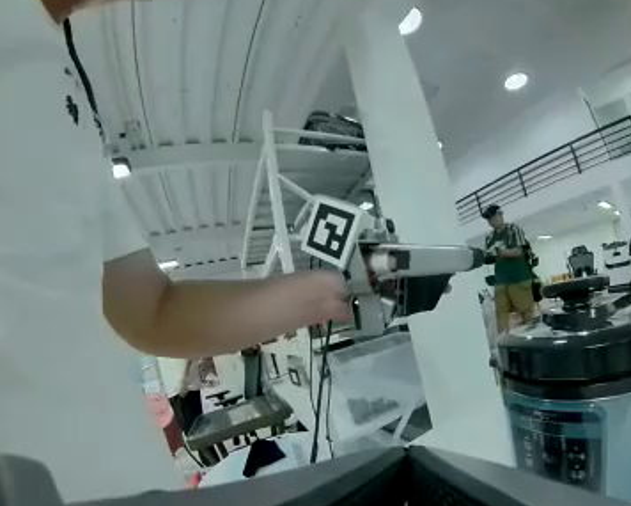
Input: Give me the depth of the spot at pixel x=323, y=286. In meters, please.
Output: approximately 0.324 m
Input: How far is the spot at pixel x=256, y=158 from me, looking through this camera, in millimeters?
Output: approximately 2734 mm
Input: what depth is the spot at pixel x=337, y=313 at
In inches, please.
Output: approximately 12.9 in
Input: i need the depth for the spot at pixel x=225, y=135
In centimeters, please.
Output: approximately 264.1 cm
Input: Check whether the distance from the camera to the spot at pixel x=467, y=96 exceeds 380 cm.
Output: yes
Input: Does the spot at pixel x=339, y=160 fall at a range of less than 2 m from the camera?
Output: yes
